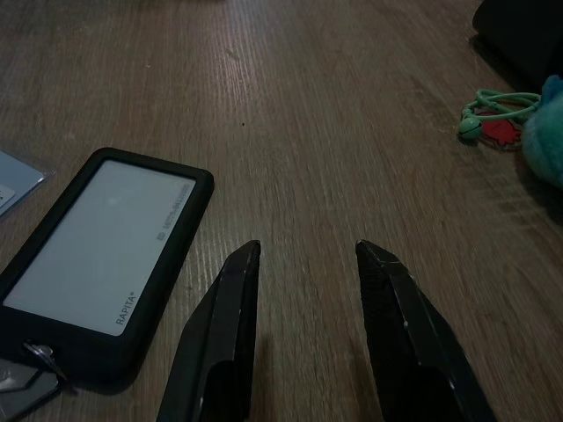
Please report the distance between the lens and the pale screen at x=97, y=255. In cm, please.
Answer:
16.1 centimeters
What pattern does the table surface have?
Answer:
brown wood grain
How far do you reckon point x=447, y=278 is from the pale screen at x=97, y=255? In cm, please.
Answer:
16.4 centimeters
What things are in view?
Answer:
black-framed badge or device, teal plush-like item, green cord, red charm, black object, pale blue card, metal clip, gripper fingers
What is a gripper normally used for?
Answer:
grasping and holding objects
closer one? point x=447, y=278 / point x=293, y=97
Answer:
Point x=447, y=278
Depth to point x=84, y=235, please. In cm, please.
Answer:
16.7 centimeters
